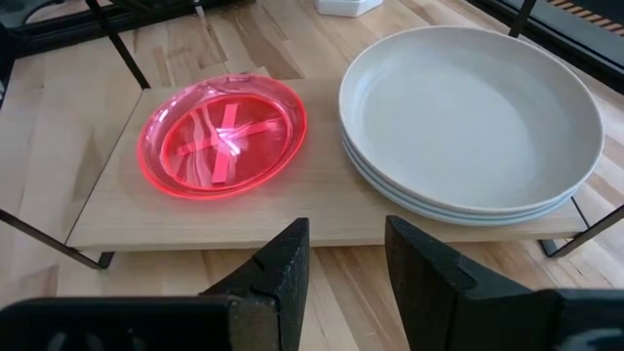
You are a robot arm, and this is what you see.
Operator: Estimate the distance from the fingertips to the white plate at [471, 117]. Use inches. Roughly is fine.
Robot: 9 inches
